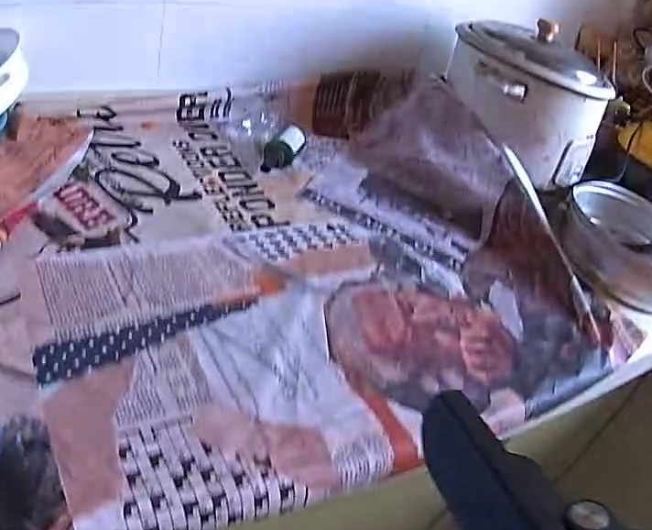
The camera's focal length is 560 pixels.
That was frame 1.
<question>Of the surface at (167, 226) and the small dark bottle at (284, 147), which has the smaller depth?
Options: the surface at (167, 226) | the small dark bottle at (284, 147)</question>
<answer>the surface at (167, 226)</answer>
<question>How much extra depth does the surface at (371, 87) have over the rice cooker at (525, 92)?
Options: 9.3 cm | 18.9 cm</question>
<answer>18.9 cm</answer>
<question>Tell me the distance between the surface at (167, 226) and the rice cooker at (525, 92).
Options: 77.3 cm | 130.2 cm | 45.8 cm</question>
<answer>45.8 cm</answer>
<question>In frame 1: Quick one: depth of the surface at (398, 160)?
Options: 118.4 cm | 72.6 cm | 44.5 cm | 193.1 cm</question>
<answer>72.6 cm</answer>
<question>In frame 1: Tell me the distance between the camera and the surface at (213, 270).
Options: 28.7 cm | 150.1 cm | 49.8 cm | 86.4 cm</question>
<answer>49.8 cm</answer>
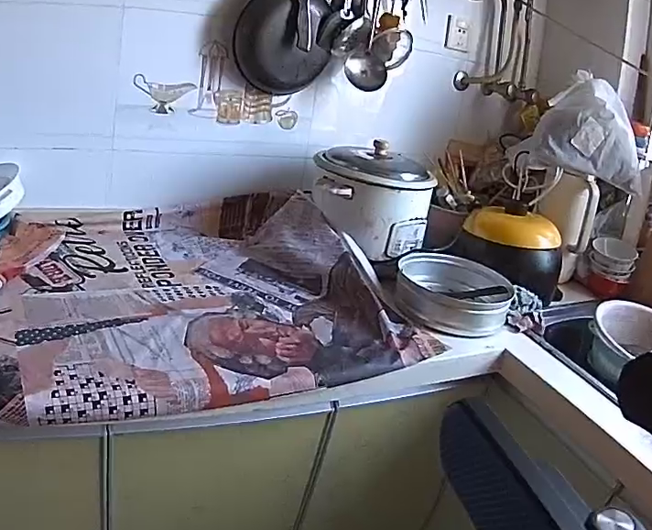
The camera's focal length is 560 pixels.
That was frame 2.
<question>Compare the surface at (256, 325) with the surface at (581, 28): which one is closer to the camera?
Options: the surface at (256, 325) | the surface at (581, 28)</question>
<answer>the surface at (256, 325)</answer>
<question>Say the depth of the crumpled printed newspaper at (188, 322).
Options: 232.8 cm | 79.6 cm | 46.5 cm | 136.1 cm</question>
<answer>79.6 cm</answer>
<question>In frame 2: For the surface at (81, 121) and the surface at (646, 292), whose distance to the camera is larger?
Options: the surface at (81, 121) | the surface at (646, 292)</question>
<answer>the surface at (646, 292)</answer>
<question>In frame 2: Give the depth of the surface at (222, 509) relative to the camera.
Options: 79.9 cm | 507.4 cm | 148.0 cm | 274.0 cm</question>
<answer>79.9 cm</answer>
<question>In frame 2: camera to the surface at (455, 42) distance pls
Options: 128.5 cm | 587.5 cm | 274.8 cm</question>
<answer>128.5 cm</answer>
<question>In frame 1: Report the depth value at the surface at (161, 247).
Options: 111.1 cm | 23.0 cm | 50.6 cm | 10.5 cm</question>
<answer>50.6 cm</answer>
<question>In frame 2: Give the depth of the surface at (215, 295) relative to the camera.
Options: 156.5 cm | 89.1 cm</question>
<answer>89.1 cm</answer>
